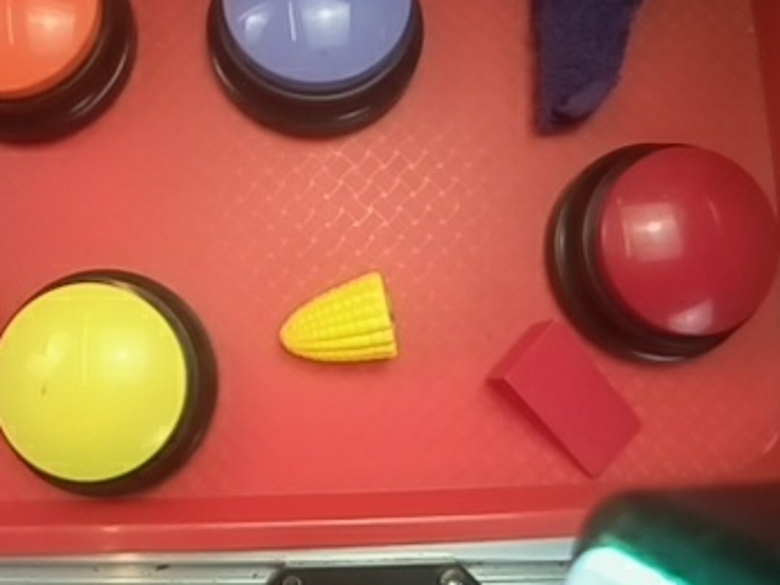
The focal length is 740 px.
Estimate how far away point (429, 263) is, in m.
0.299
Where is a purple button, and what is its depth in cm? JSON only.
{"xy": [317, 7], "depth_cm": 26.6}
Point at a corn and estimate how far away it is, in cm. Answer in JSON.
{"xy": [339, 323], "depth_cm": 28.0}
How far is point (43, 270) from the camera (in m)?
0.295
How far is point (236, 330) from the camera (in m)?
0.296
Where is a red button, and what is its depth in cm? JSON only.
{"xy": [660, 238], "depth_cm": 26.8}
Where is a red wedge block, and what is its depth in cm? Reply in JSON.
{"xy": [565, 393], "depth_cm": 28.4}
